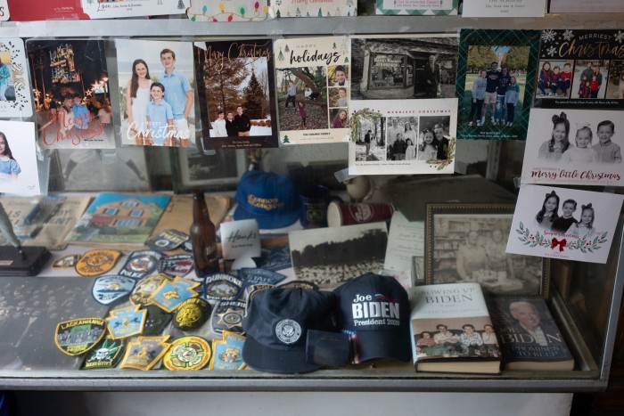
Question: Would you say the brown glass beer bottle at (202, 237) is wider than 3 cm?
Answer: yes

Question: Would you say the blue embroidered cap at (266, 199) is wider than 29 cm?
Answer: no

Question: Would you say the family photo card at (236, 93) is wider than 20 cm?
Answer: no

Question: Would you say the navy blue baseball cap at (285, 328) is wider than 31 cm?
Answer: no

